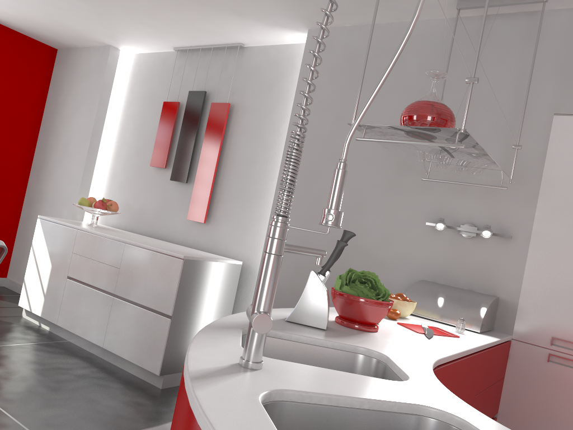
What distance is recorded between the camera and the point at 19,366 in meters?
3.12

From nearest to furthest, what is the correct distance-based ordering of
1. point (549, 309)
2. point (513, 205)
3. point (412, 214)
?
point (549, 309)
point (513, 205)
point (412, 214)

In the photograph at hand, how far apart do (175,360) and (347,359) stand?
84.4 inches

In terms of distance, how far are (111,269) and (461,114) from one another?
2590 millimetres

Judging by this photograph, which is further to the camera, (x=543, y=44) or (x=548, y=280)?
(x=543, y=44)

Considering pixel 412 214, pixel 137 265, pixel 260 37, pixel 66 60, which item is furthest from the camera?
pixel 66 60

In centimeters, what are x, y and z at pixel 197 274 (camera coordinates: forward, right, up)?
(334, -60, -40)

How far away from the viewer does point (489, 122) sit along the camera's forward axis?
2726mm

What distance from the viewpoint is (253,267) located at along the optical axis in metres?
3.74

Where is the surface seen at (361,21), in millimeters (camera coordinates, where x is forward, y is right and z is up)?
(3226, 486, 1257)

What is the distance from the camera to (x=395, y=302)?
2.24 m

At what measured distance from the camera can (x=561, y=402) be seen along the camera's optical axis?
2356 mm

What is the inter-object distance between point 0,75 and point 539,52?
4810 mm

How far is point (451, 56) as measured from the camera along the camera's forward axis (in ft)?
9.51

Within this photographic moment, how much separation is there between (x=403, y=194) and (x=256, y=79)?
172 centimetres

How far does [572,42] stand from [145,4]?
111 inches

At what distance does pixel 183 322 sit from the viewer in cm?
330

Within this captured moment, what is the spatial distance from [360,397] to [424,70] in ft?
8.08

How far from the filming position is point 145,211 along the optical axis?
4.52 m

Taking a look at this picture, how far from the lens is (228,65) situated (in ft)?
13.8

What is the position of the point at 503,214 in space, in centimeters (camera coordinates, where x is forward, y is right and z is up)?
(262, 114, 0)

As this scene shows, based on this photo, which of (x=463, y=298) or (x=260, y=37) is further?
(x=260, y=37)

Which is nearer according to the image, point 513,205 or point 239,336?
point 239,336
